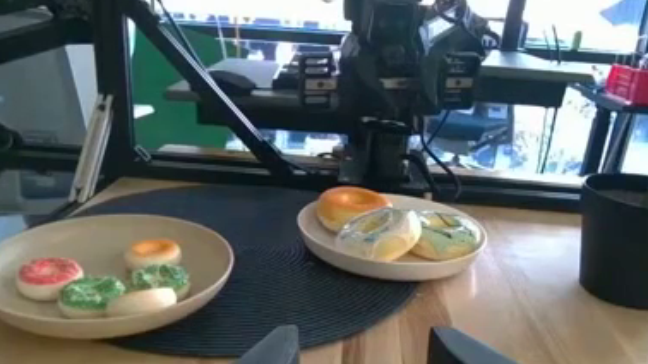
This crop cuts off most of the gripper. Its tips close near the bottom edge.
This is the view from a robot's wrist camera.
- the white plate near [410, 268] offset from the fingertips along pointing direction: 14.4 inches
- TCP to the green-iced donut near [88, 294] along tool axis: 10.7 inches
- the green-iced donut near [88, 294] lateral offset from jaws: 7.0 inches to the left
